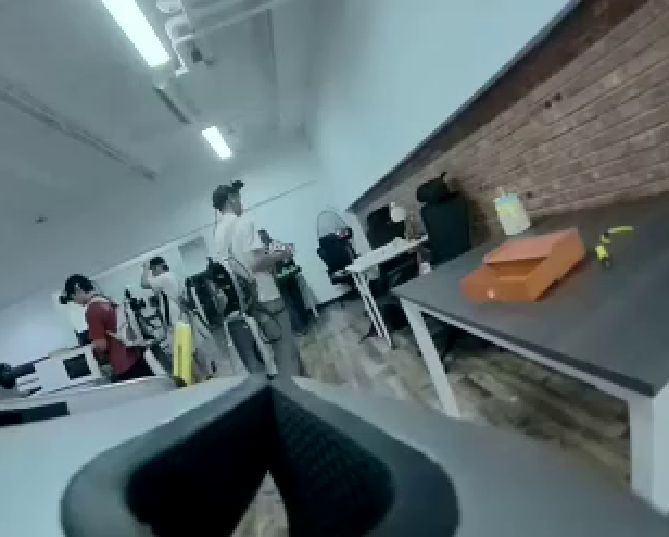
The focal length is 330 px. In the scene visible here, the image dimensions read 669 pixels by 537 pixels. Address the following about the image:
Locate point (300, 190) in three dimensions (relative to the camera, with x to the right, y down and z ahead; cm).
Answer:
(-53.5, -128.4, 528.4)

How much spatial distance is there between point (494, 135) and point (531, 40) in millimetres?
686

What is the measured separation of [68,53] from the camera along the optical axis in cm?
175.1

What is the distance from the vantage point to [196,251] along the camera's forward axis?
5112mm

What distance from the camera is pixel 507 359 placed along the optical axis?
6.220 feet

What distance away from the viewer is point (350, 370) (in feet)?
8.880

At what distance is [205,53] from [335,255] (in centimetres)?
304.3

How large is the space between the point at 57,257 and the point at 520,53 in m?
6.262

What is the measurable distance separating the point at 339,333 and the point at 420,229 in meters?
1.467

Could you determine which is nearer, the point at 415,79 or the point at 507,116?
the point at 507,116

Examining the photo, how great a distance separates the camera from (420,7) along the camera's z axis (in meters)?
1.412

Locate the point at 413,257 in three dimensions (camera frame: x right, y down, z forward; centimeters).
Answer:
(66.5, -8.4, 278.8)

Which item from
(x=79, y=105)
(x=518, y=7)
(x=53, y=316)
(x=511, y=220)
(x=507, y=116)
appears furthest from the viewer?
(x=53, y=316)

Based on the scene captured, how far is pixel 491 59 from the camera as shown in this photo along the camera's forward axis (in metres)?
1.241

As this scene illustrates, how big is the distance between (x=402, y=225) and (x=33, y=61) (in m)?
3.506

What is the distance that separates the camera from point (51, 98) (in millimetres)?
2092

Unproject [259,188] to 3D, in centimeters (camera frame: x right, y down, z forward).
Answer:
(-121.8, -132.2, 519.1)

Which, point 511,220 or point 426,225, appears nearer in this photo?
point 511,220

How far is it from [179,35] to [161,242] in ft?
12.522

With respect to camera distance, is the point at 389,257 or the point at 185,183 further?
the point at 185,183

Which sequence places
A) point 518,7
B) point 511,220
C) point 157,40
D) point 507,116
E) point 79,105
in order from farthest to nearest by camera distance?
point 79,105 > point 157,40 > point 507,116 > point 511,220 > point 518,7

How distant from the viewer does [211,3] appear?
159.8cm

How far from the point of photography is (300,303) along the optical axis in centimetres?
453.6
